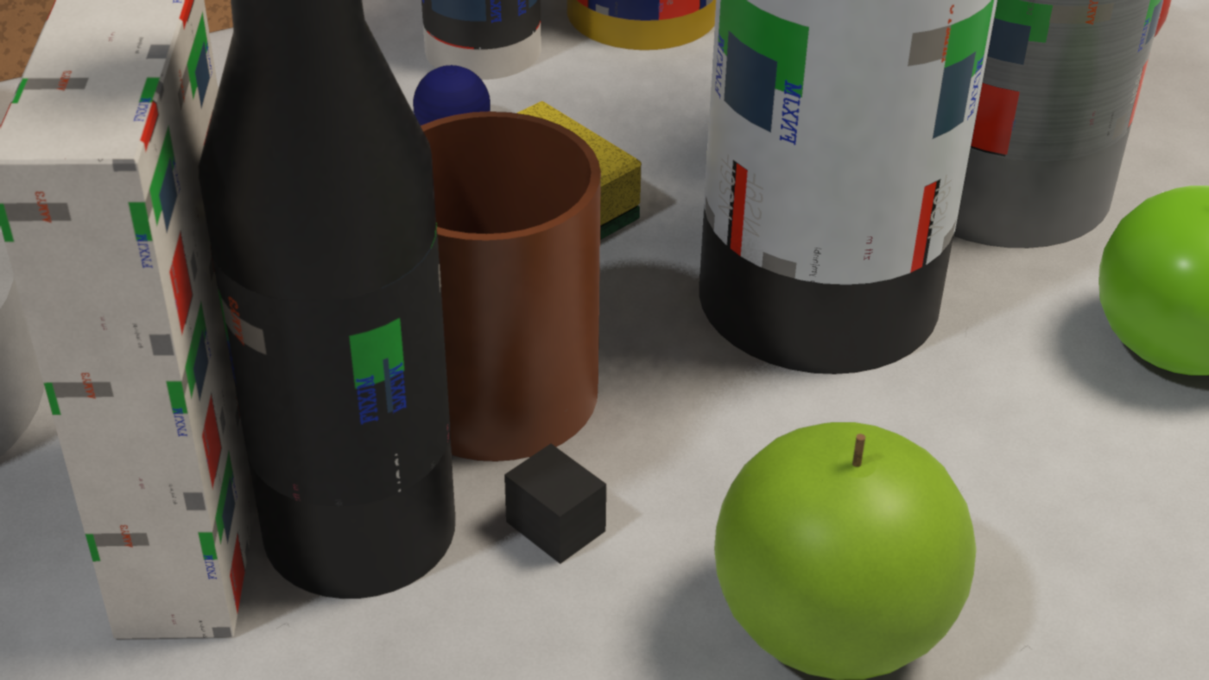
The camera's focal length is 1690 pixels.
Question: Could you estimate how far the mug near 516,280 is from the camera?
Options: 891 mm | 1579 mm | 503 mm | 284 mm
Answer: 503 mm

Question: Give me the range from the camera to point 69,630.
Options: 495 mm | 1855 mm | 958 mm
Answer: 495 mm

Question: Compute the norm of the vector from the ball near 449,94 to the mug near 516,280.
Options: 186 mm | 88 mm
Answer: 186 mm

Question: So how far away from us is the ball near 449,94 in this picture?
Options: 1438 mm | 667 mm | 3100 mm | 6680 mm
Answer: 667 mm

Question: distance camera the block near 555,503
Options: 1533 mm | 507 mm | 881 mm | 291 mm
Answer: 507 mm

